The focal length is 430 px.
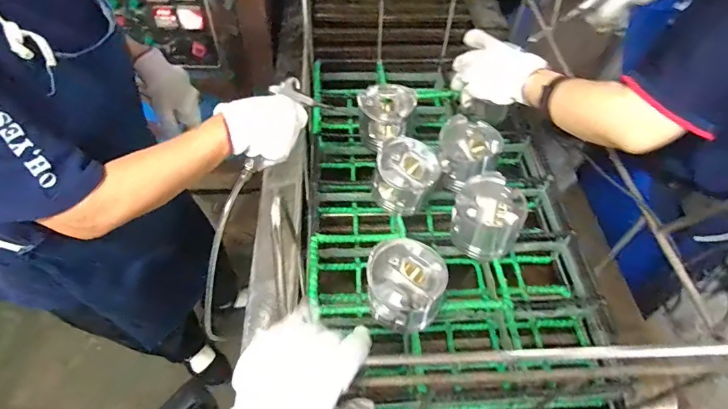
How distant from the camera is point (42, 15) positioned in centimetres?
56.3

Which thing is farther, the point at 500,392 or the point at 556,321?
the point at 556,321

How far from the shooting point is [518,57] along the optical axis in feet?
2.537

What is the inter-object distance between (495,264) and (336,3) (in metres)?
0.996

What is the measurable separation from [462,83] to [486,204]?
0.233m

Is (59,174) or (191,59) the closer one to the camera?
(59,174)

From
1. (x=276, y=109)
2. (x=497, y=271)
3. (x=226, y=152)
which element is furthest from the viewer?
(x=497, y=271)

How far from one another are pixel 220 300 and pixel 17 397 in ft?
3.014

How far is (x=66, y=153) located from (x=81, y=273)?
43.0 centimetres

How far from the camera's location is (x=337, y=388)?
0.371m

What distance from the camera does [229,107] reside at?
23.57 inches

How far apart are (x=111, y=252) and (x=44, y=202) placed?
39.4 cm

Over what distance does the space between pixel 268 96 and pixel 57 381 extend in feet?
4.603

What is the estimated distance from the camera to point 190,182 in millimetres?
553

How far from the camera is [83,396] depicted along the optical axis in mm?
1430

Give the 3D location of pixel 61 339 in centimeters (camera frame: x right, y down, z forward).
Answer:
(-101.9, 45.5, 144.0)

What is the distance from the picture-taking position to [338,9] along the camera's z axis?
1346 mm

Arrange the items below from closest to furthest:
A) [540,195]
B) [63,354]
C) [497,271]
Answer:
1. [497,271]
2. [540,195]
3. [63,354]

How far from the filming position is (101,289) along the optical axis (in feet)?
2.768

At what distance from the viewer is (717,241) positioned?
699mm

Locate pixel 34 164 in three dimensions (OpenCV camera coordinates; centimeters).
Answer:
(-33.7, -4.1, 43.7)

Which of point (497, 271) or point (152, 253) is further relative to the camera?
point (152, 253)

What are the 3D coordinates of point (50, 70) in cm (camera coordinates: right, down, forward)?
(-33.8, -14.5, 46.2)
